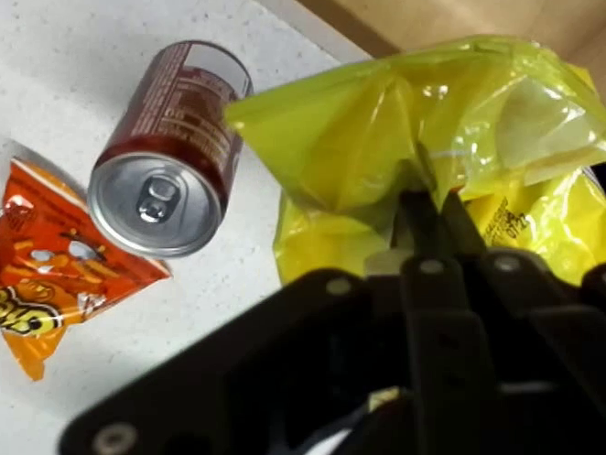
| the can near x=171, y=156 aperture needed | 0.052 m |
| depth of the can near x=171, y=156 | 0.256 m |
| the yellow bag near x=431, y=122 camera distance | 0.161 m |
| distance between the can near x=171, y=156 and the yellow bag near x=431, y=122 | 0.126 m |
